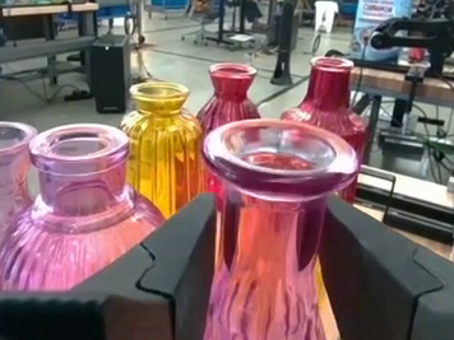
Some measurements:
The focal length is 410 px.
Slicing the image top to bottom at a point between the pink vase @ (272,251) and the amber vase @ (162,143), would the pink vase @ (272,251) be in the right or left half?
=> right
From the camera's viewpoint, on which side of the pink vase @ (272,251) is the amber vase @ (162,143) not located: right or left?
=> right
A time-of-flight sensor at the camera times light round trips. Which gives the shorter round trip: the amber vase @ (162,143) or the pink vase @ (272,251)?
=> the pink vase
